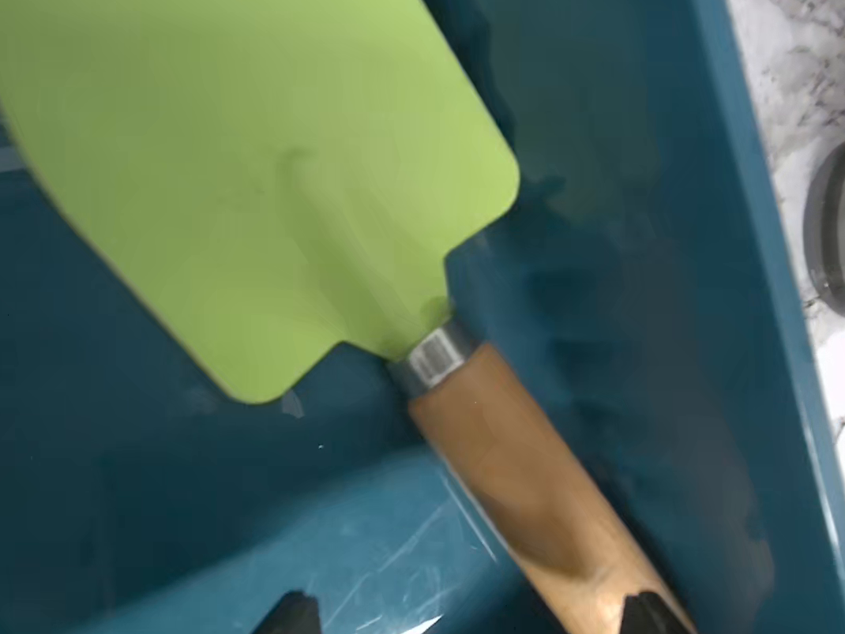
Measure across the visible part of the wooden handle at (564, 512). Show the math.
Actual span ≈ 2.2 cm
Opposite edges: (510, 552), (597, 488)
Span in pixels = sqrt((597 - 510)^2 + (552 - 488)^2) = 108 px
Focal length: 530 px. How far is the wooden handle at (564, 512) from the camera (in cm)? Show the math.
Depth = focal length * actual span / span in pixels = 530 * 2.2 / 108 = 10.8 cm
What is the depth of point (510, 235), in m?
0.12
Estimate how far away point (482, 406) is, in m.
0.11
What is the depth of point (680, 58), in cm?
6.8
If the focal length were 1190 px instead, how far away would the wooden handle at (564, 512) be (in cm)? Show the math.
Depth = focal length * actual span / span in pixels = 1190 * 2.2 / 108 = 24.2 cm
